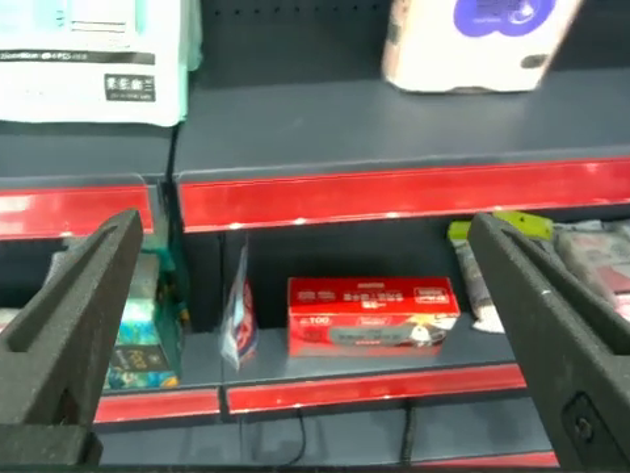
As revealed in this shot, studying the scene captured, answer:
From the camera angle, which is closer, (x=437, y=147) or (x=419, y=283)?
(x=437, y=147)

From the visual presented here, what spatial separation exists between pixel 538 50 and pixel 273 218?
0.29 meters

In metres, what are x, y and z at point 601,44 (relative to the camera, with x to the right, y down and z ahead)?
(0.334, -0.226, 0.536)

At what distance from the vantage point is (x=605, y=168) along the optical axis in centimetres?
38.0

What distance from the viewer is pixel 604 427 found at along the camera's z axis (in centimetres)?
7.9

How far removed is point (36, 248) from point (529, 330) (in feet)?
2.84

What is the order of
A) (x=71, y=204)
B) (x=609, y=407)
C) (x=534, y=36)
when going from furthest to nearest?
(x=534, y=36), (x=71, y=204), (x=609, y=407)

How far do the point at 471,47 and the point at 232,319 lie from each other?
40.2cm

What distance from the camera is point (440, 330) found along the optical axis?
0.65 m

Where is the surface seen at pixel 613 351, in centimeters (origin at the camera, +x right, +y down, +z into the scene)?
(5.8, 2.3, 8.9)

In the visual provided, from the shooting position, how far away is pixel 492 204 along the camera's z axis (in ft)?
1.24

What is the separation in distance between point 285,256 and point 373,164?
0.48 m

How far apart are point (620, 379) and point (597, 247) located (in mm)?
875

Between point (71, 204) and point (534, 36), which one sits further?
point (534, 36)

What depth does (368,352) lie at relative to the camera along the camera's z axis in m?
0.68

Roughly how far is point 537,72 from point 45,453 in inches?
19.28

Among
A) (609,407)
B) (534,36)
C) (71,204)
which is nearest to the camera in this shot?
(609,407)

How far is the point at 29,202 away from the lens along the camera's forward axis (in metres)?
0.32

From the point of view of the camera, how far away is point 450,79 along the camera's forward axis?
42.5cm

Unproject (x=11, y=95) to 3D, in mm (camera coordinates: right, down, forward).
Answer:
(-262, -122, 347)

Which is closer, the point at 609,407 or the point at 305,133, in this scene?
the point at 609,407

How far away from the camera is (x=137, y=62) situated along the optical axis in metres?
0.35

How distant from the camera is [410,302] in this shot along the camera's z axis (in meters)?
0.63
